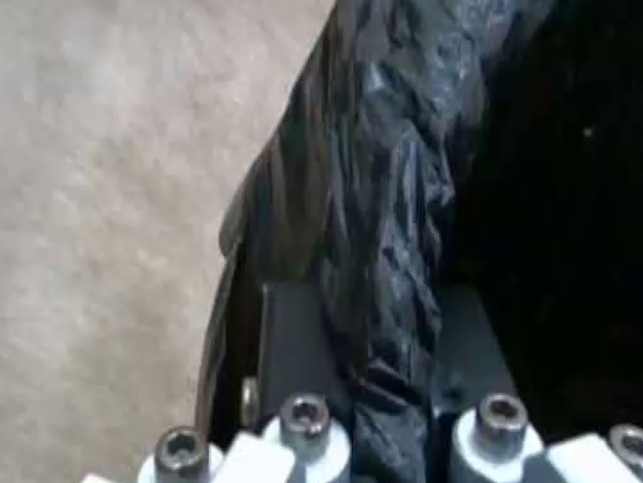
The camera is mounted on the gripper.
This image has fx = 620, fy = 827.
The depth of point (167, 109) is 70cm.
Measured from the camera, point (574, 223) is 22cm away.
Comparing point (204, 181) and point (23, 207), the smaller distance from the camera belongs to point (23, 207).
